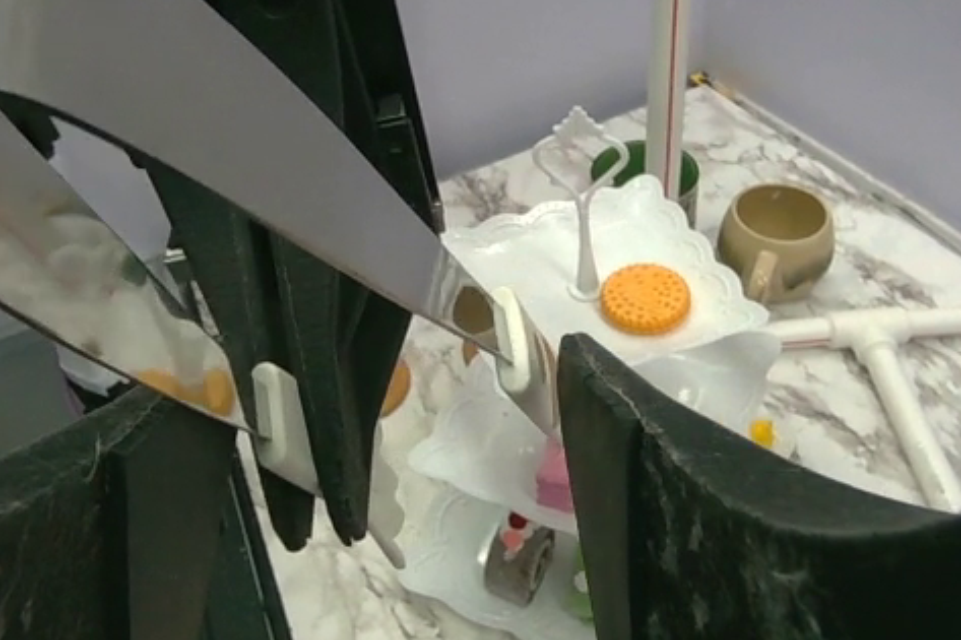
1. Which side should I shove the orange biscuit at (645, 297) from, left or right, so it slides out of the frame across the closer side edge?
left
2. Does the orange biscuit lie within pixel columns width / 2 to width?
yes
